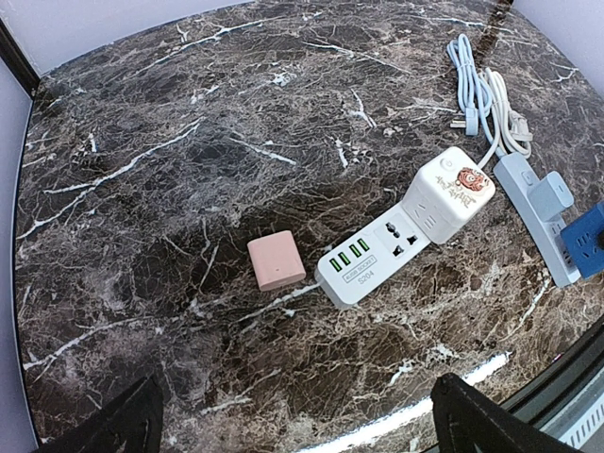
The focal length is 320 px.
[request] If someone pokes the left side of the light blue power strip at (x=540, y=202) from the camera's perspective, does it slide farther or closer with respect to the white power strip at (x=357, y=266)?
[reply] Farther
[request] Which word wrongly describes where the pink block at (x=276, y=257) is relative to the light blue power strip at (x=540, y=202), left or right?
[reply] Right
